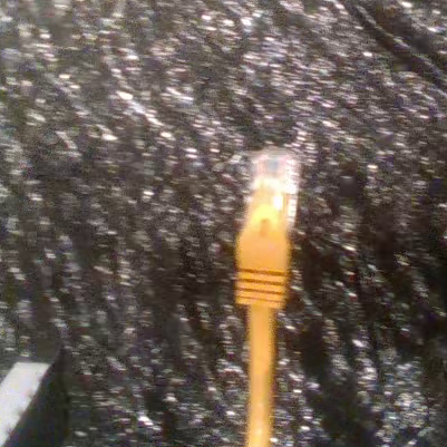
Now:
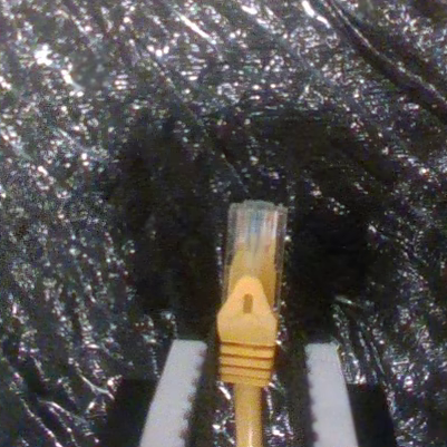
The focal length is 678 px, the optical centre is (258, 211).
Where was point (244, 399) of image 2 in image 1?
[258, 318]
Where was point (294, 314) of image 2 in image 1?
[307, 260]
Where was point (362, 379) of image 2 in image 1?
hidden
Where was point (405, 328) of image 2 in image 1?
[402, 274]
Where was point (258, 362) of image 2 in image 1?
[271, 286]
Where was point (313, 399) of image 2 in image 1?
moved
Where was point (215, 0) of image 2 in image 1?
out of view
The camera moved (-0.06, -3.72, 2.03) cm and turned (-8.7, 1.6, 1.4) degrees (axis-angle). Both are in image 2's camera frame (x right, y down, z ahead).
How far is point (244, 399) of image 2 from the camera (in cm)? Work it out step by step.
In image 1: (258, 318)
Lens distortion: small
Without the rotation = (258, 318) rotated by (8.7, -1.6, -1.4) degrees = (240, 214)
Parallax in y = 214 - 399 = -185 px
Pixels from centre = 214 - 211 = 3 px
Depth = (focal length · move down - pixels from centre · move ahead) / parallax = (678 · (-3.72) - 3 · 2.03) / (-185) = (-2522.16 - 6.09) / (-185) = -2528.25 / (-185) = 13.7 cm
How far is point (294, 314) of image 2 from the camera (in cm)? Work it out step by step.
In image 1: (307, 260)
Lens distortion: small
Without the rotation = (307, 260) rotated by (8.7, -1.6, -1.4) degrees = (288, 156)
Parallax in y = 156 - 314 = -158 px
Pixels from centre = 156 - 211 = -55 px
Depth = (focal length · move down - pixels from centre · move ahead) / parallax = (678 · (-3.72) - (-55) · 2.03) / (-158) = (-2522.16 - (-111.65)) / (-158) = -2410.51 / (-158) = 15.3 cm
